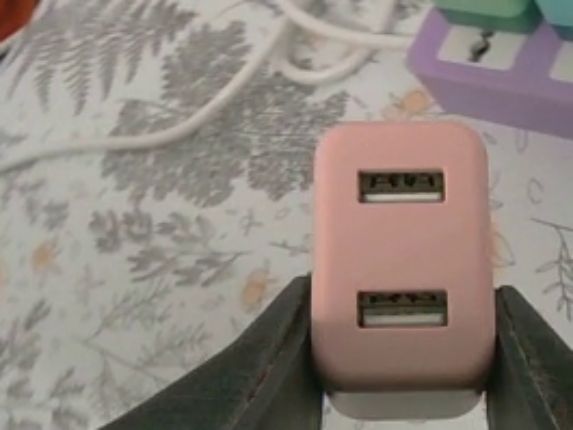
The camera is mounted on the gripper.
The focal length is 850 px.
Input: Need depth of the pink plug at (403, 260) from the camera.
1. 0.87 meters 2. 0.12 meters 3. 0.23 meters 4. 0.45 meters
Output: 2
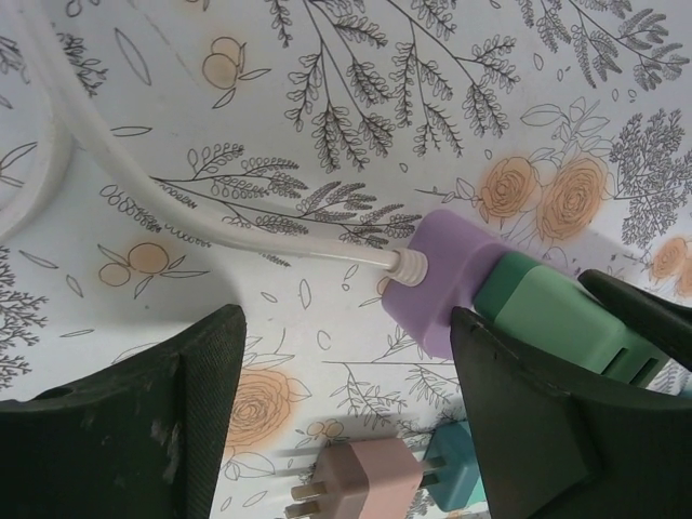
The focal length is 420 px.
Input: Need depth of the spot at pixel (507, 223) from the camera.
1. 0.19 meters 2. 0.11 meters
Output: 1
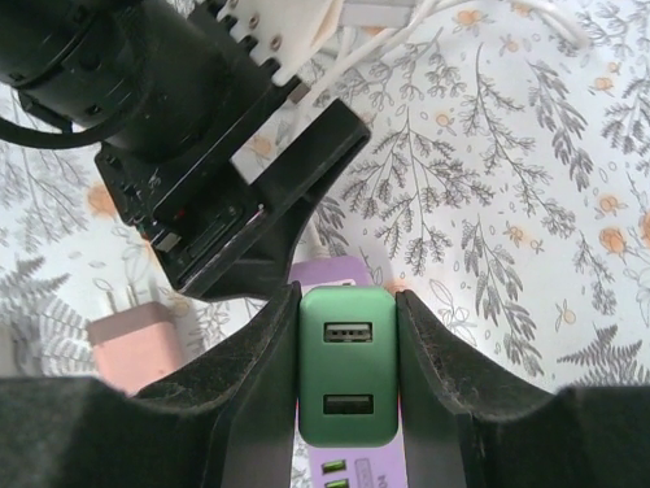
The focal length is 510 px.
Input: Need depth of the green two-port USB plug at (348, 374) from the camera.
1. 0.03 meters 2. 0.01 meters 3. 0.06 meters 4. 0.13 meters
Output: 4
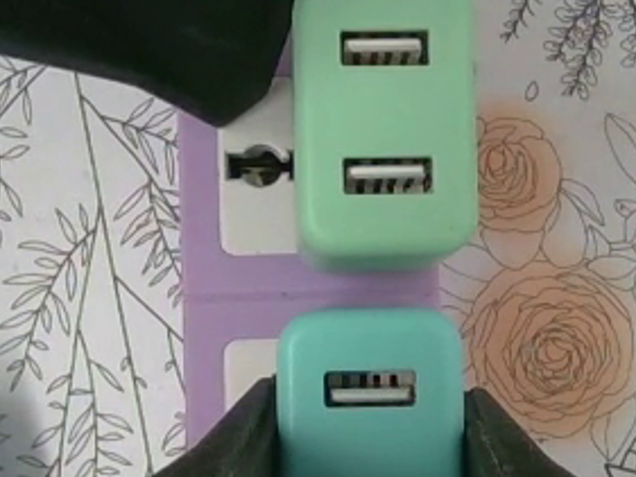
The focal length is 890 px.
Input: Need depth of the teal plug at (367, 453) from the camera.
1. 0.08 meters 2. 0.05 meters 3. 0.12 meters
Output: 3
